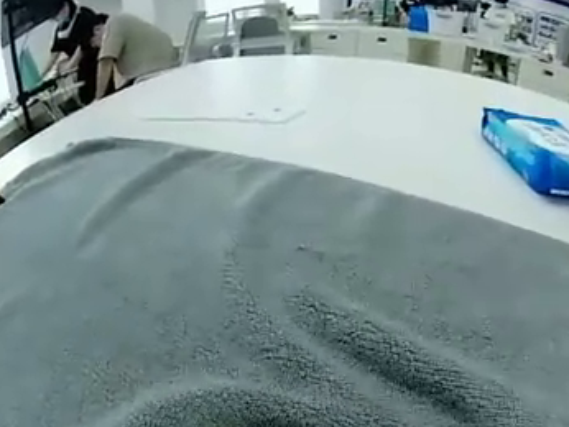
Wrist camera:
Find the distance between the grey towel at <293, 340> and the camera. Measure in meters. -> Maybe 0.149 meters.
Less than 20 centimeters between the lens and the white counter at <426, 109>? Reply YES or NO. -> NO
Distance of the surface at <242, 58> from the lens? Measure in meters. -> I'd say 1.040 meters.
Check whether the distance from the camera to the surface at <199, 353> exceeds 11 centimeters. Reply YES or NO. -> YES
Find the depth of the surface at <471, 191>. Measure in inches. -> The depth is 9.9 inches.
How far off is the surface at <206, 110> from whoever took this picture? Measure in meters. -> The camera is 0.508 meters from the surface at <206, 110>.
